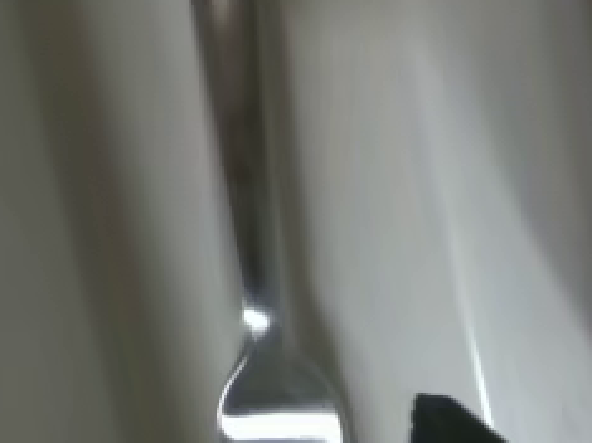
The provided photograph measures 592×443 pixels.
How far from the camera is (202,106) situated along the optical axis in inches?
6.21

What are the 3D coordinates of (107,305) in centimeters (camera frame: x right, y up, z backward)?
(-3.8, -1.7, -16.3)

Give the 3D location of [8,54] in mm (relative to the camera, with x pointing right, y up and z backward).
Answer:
(-56, 33, -153)

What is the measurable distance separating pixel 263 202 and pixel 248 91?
0.83 inches

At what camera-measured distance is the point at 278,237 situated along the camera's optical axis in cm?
15.9

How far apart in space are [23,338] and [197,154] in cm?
4.9

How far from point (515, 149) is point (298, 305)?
0.050 meters

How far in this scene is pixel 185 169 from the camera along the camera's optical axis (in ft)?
0.527

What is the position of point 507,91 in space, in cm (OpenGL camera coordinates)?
(3.8, 2.4, -15.5)

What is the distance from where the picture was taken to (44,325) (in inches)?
6.20

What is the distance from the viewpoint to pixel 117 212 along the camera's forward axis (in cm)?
16.2

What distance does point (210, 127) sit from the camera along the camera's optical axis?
0.516ft

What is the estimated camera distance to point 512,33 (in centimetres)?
15.3

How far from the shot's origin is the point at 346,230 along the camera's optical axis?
16.3 centimetres

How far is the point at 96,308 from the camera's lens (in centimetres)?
16.2

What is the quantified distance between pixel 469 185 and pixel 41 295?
8.5cm

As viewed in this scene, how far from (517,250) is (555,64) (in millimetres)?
35
